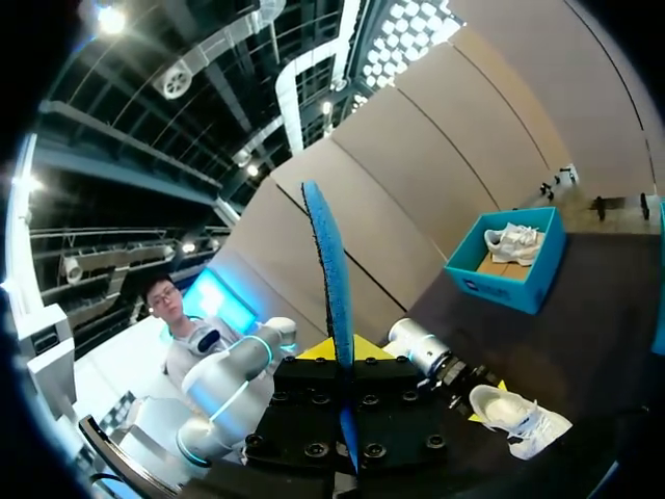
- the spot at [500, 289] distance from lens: 0.51 meters
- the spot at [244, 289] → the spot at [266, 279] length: 0.24 meters
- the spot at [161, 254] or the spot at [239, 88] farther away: the spot at [161, 254]
